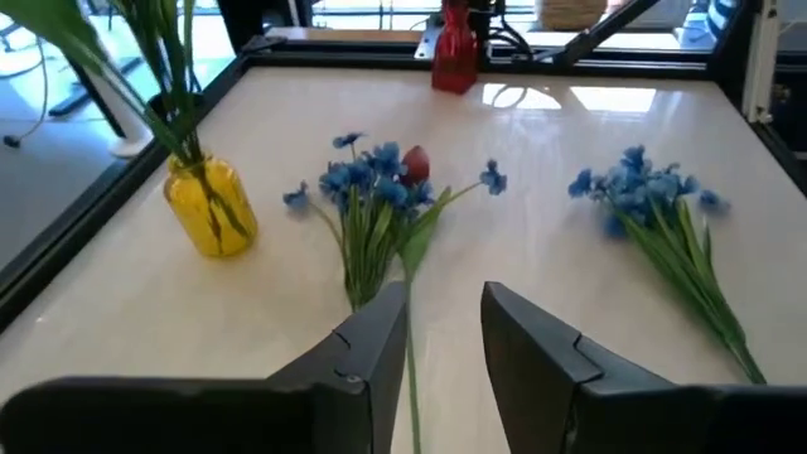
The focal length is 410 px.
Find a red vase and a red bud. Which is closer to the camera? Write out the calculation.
Red vase: at (452, 67), depth ≈ 57.2 cm
Red bud: at (416, 158), depth ≈ 41.4 cm
Compare the depths: 41.4 < 57.2
Closer to the camera: red bud
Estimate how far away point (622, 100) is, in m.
0.555
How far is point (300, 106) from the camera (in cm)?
57.9
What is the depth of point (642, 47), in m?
0.633
